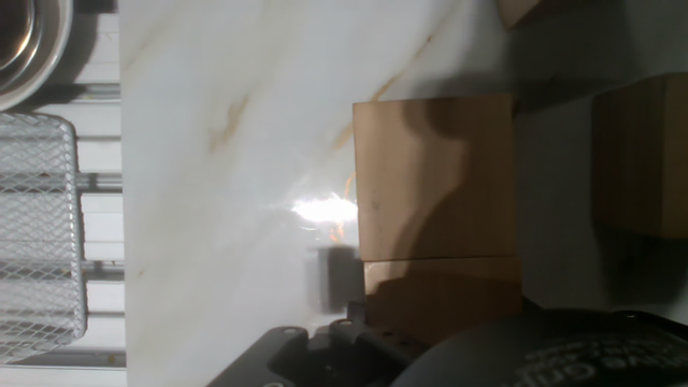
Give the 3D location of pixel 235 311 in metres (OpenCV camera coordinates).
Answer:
(-0.058, 0.059, 0.247)

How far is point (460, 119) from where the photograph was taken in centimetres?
18.0

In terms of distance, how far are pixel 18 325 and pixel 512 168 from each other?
0.255m

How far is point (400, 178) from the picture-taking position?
18.2 cm

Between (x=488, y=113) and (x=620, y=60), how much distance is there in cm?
10.1

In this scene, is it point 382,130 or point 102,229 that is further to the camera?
point 102,229

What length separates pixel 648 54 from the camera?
23.2cm

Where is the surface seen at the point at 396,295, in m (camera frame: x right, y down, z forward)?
(0.017, 0.038, 0.184)

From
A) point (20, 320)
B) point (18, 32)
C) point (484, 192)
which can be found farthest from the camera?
point (20, 320)

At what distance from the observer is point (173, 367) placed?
0.250 metres

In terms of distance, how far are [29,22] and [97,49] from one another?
0.100 feet

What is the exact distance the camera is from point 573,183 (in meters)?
0.237

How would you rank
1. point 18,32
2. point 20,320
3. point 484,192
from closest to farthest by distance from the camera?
1. point 484,192
2. point 18,32
3. point 20,320

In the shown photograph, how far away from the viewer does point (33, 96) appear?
24.6 centimetres

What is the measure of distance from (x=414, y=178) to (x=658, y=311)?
15.2cm

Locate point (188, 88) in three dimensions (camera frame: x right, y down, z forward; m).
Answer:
(-0.081, -0.053, 0.242)

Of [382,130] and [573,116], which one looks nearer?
[382,130]

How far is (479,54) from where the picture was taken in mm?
236

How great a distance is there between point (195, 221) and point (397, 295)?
0.117 meters

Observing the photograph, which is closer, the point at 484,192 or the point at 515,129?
the point at 484,192

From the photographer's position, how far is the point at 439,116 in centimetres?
18.0

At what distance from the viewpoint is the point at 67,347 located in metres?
0.253
